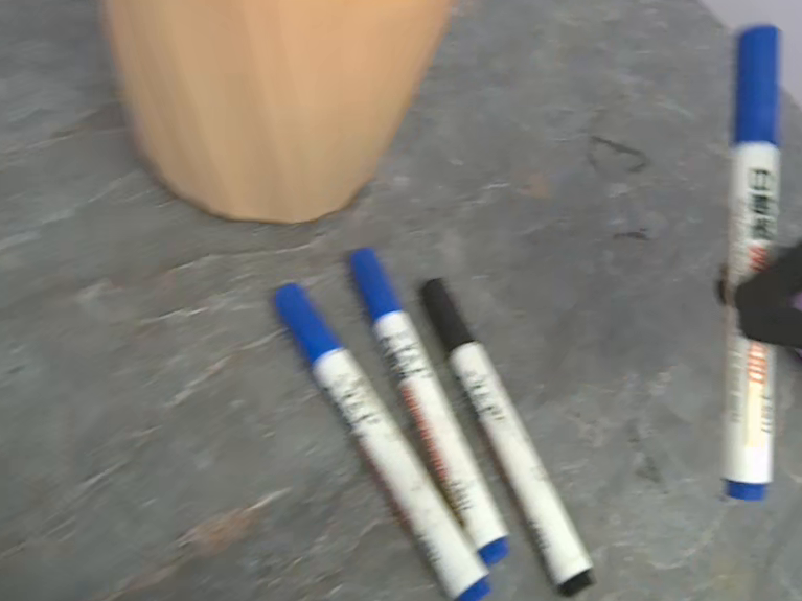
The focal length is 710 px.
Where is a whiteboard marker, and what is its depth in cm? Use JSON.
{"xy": [438, 430], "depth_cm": 27.3}
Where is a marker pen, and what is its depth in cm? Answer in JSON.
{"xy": [459, 570], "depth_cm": 24.6}
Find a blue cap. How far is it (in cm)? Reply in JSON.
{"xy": [759, 77], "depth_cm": 21.5}
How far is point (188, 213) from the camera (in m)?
0.302
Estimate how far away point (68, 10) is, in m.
0.344
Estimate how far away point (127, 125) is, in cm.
31.8
